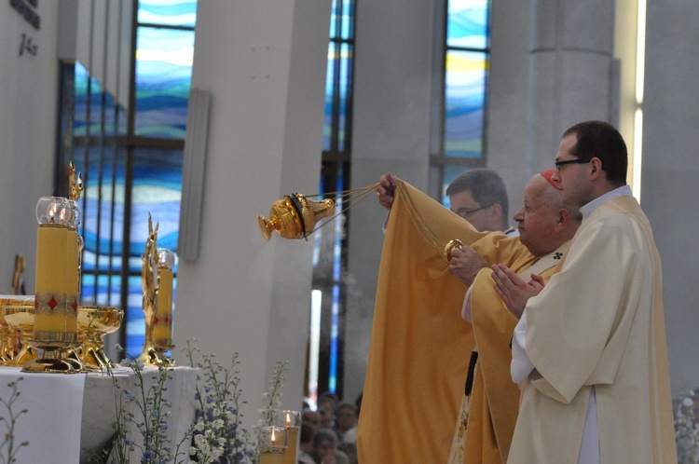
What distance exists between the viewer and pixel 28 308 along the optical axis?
4043 millimetres

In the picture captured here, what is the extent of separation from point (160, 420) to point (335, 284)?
30.8 feet

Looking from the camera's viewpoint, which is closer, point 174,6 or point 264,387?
point 264,387

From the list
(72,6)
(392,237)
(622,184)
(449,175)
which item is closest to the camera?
(622,184)

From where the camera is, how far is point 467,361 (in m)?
6.01

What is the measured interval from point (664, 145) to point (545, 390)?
677 cm

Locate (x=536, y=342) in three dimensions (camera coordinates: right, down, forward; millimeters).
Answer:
(511, 302, 4366)

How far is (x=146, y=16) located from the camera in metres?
18.9

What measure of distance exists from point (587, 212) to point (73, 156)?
1101 centimetres

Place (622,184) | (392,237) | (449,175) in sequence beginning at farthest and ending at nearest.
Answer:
1. (449,175)
2. (392,237)
3. (622,184)

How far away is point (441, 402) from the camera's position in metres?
5.99

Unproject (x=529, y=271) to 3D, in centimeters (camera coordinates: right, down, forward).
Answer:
(62, 14, 545)

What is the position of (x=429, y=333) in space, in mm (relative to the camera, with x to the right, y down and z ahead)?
(302, 383, 6056)

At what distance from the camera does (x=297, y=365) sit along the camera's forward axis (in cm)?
1027

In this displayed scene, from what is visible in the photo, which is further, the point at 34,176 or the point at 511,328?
the point at 34,176

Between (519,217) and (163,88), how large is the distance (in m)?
13.8

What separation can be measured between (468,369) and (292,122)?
451 centimetres

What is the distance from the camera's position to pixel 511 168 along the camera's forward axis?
11.8 meters

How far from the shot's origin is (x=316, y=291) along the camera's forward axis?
527 inches

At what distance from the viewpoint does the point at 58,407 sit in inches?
129

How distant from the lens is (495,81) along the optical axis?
40.5 feet

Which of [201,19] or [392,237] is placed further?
[201,19]

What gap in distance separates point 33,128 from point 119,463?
10197mm
